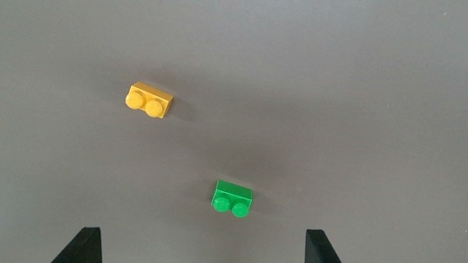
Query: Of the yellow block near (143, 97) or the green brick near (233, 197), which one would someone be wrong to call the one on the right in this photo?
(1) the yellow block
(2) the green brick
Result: 1
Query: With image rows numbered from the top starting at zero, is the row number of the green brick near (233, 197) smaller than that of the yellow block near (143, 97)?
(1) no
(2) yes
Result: 1
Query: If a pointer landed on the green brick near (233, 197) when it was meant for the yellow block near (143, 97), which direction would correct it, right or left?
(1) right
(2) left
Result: 2
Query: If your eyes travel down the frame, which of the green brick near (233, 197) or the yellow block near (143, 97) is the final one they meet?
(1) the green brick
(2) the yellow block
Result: 1
